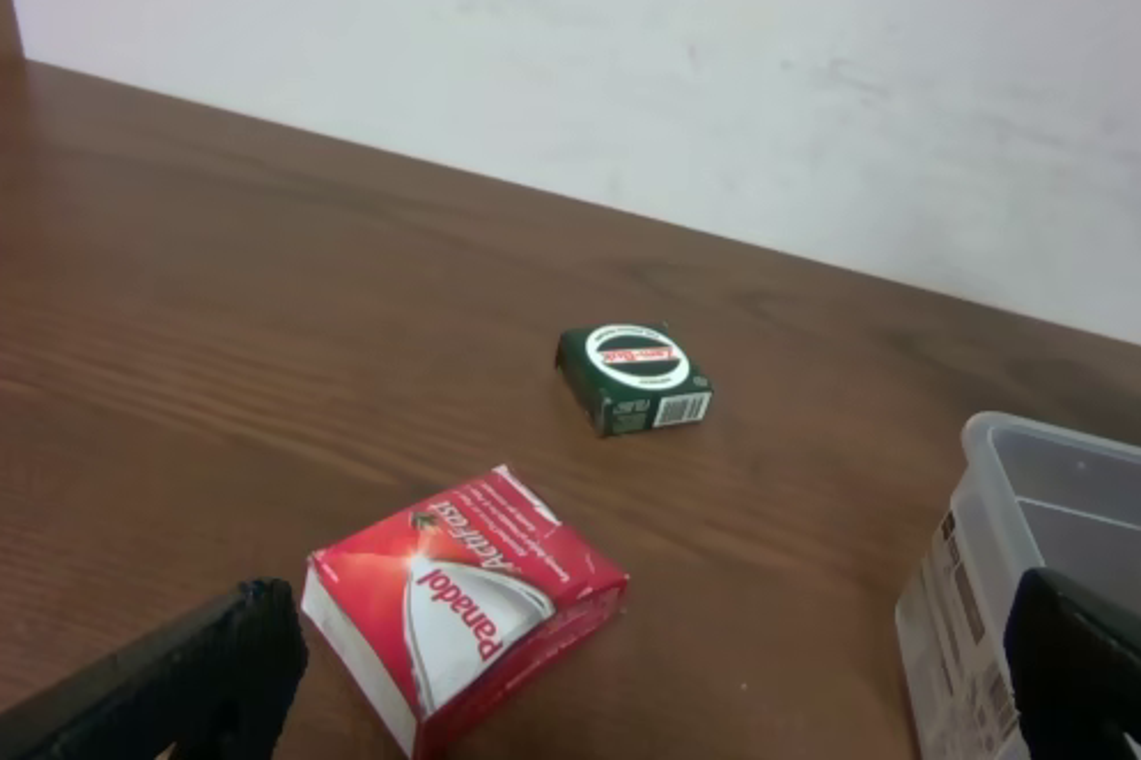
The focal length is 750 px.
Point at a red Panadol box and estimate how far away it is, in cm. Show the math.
Position in the image: (464, 588)
Edge pixels: (349, 670), (559, 519)
Apparent span = sqrt((559 - 349)^2 + (670 - 519)^2) = 259 px
Real span: about 8.3 cm
Depth = focal length * real span / apparent span = 750 * 8.3 / 259 = 24.0 cm
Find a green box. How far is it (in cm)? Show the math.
Position in the image: (639, 384)
Edge pixels: (571, 385), (696, 366)
Apparent span = sqrt((696 - 571)^2 + (385 - 366)^2) = 126 px
Real span: about 6.7 cm
Depth = focal length * real span / apparent span = 750 * 6.7 / 126 = 39.9 cm
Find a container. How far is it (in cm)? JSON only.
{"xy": [1098, 508], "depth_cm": 29.5}
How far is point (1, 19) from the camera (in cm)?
59.0
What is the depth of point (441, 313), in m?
0.437
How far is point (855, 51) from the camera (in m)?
0.531
